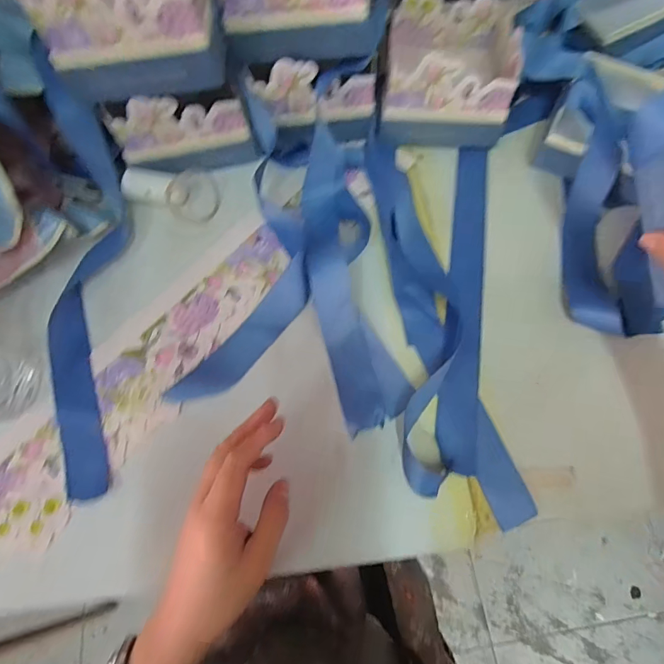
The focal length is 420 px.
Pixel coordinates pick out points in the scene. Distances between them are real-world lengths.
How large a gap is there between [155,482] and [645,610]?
3.761 ft

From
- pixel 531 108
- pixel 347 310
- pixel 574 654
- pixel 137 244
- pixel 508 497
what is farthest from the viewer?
pixel 574 654

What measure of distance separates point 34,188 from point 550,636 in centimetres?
124.4

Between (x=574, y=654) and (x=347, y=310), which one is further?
(x=574, y=654)

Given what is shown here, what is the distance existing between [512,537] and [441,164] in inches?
34.99

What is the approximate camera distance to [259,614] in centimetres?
50.2

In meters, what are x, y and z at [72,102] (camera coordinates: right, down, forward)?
(-0.246, -0.217, 0.400)

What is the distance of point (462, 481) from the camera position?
0.371 m

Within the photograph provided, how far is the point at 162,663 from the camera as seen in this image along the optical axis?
0.265 metres

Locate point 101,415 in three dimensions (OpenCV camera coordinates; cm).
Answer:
(-21.7, 7.9, 39.7)

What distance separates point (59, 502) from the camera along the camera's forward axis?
37.1 centimetres

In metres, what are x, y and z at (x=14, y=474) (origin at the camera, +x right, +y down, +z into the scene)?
(-0.286, 0.129, 0.379)

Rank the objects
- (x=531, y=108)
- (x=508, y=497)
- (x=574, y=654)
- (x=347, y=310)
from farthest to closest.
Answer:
(x=574, y=654) > (x=531, y=108) > (x=347, y=310) > (x=508, y=497)

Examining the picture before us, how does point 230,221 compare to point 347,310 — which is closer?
point 347,310

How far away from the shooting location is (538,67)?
1.621 feet

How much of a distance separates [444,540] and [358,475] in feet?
0.293

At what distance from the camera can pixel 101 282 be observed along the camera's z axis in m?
0.449

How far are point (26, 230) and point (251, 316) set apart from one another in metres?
0.233

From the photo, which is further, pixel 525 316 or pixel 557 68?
pixel 557 68

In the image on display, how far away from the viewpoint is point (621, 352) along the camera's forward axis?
0.415m

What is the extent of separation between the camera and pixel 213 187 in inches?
19.03

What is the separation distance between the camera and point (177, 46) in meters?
0.365

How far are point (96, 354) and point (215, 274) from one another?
0.465 ft
